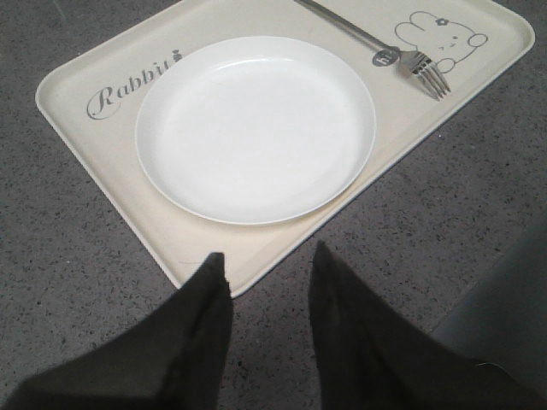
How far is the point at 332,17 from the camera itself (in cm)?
40.8

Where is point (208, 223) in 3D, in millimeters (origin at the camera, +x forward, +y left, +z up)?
(301, 47, -27)

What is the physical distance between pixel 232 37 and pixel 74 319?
0.278 m

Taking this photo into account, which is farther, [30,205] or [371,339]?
[30,205]

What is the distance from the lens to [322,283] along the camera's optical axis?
0.115 meters

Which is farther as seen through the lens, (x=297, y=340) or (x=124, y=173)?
(x=124, y=173)

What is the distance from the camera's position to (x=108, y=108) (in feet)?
1.190

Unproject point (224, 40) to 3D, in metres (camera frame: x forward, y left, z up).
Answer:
(0.370, 0.044, 0.128)

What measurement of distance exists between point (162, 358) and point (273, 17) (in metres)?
0.397

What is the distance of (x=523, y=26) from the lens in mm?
377

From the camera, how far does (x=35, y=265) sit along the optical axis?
0.292 metres

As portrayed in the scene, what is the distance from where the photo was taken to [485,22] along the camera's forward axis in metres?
0.394

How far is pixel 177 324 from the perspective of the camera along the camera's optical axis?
0.080m

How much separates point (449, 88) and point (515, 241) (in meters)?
0.140

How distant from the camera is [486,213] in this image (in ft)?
0.969

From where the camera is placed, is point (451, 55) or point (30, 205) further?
point (451, 55)

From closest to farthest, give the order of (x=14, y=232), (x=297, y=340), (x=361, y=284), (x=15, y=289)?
(x=361, y=284), (x=297, y=340), (x=15, y=289), (x=14, y=232)

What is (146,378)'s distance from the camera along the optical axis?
0.205 feet

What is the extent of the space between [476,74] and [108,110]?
1.038 feet

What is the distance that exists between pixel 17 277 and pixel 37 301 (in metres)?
0.025

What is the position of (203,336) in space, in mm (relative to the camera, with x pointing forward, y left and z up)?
(85, 14, -30)

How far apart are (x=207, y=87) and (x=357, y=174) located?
156mm

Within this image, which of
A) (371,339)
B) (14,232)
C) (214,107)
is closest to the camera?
(371,339)
